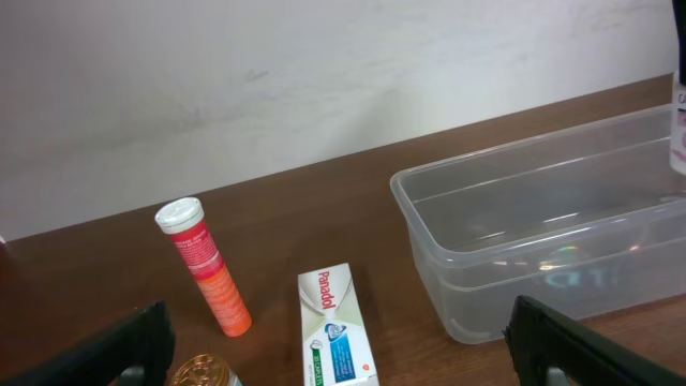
Find the distance between the white cap and the camera. (in centimeters)
around 25.3 centimetres
Robot, how far are your fingertips from the small gold-capped jar, in centimeters?
around 18.6 centimetres
Current distance from fingertips to the white Panadol box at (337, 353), in centimeters?
around 18.0 centimetres
